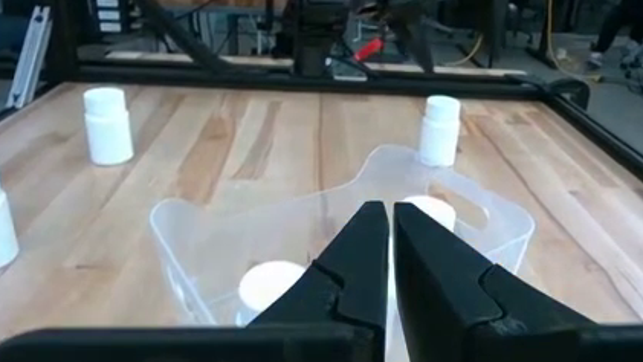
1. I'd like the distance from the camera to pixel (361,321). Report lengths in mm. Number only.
60
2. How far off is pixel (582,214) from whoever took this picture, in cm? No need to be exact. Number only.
46
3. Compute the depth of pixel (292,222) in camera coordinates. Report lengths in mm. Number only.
430
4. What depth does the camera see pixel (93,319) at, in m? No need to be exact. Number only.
0.33
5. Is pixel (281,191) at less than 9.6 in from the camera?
no
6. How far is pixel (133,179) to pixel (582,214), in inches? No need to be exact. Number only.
17
